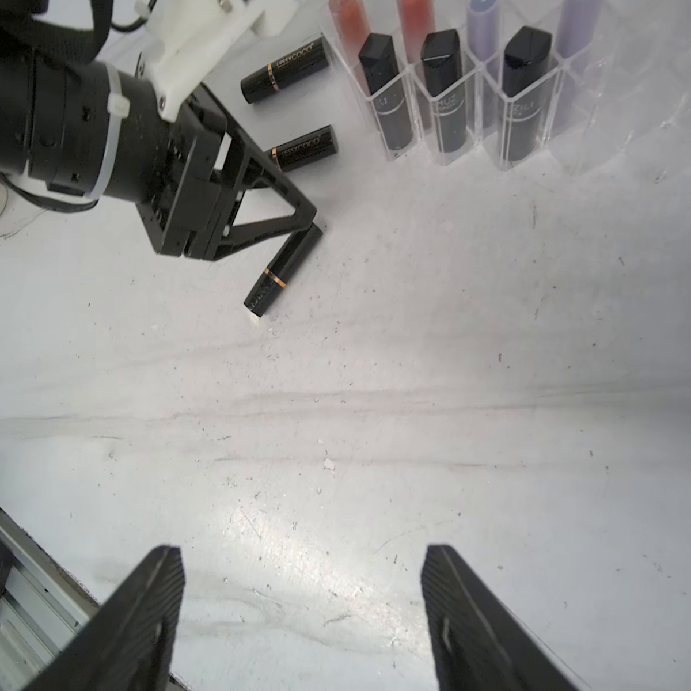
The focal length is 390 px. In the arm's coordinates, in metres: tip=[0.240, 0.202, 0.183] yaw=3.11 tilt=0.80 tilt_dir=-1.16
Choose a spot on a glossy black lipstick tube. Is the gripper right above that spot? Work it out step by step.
Glossy black lipstick tube: pixel (303, 61)
Where the gripper would land: (410, 495)
Error right in the picture ~ -0.065 m
Error up in the picture ~ 0.321 m
Picture right, in the arm's axes = (cos(yaw), sin(yaw)) = (cos(3.11), sin(3.11)) = (-1.000, 0.032)
Picture up, in the arm's axes = (-sin(yaw), cos(yaw)) = (-0.032, -1.000)
Move = error right * picture right + error up * picture up = -0.065 * (-1.000, 0.032) + 0.321 * (-0.032, -1.000) = (0.055, -0.323) m
Goal = tip + move = (0.240, 0.202) + (0.055, -0.323) = (0.295, -0.121) m
Distance to move = sqrt(0.055**2 + (-0.323)**2) = 0.328 m
Lined up (within 0.02 m)? 0.328 >= 0.02, so no
